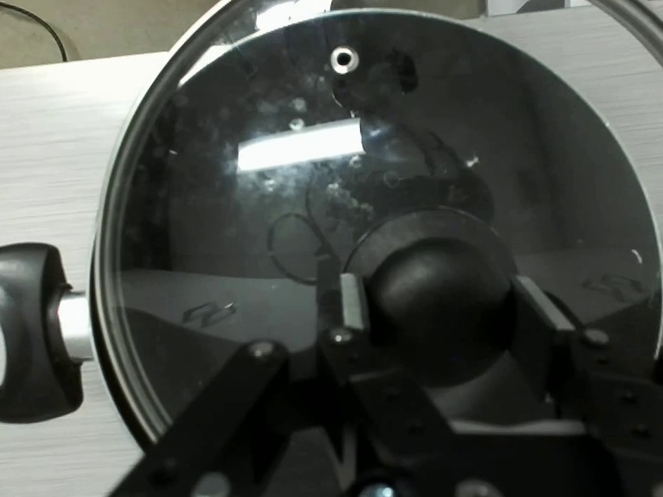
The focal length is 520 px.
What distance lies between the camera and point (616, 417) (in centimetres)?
9.2

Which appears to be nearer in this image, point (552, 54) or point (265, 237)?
point (265, 237)

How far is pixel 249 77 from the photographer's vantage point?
0.20m

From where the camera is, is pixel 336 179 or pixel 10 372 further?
pixel 10 372

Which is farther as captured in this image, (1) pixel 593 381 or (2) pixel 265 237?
(2) pixel 265 237

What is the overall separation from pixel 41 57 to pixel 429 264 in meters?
1.25

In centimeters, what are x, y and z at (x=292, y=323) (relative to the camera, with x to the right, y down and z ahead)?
(-1.6, 3.1, 21.0)

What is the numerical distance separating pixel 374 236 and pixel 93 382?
259mm

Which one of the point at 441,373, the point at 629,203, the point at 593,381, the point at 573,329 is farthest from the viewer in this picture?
the point at 629,203

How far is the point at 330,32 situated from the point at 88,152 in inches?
7.45

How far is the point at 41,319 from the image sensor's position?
0.23 metres

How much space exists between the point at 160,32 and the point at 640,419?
1.20 meters

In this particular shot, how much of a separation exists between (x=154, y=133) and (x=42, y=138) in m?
0.15

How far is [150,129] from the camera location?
0.20 metres

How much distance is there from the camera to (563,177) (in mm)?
197

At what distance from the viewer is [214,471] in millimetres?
85

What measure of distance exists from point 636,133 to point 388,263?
227 millimetres

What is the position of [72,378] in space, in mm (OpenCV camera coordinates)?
(-123, 62, 247)

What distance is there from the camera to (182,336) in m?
0.21

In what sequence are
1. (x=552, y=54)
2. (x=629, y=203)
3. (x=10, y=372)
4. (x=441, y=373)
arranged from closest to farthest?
(x=441, y=373) < (x=629, y=203) < (x=10, y=372) < (x=552, y=54)

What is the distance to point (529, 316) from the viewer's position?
0.480 ft

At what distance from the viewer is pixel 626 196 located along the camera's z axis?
0.20 metres

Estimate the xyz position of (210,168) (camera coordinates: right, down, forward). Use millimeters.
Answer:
(-48, -32, 204)
